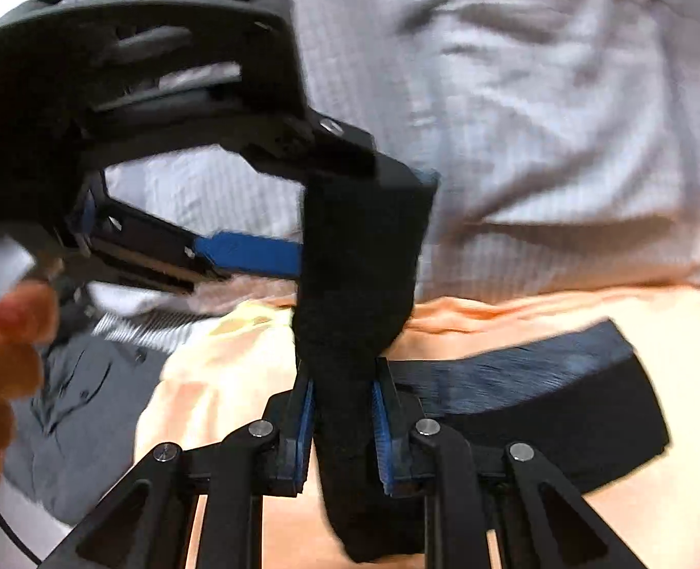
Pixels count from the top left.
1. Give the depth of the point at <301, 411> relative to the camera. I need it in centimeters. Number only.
9.3
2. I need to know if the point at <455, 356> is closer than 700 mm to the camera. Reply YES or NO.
YES
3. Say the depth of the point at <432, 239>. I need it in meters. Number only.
0.325
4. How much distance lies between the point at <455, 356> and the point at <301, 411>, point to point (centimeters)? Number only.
30.0
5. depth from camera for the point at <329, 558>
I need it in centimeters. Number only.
21.0
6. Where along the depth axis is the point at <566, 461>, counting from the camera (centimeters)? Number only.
18.6
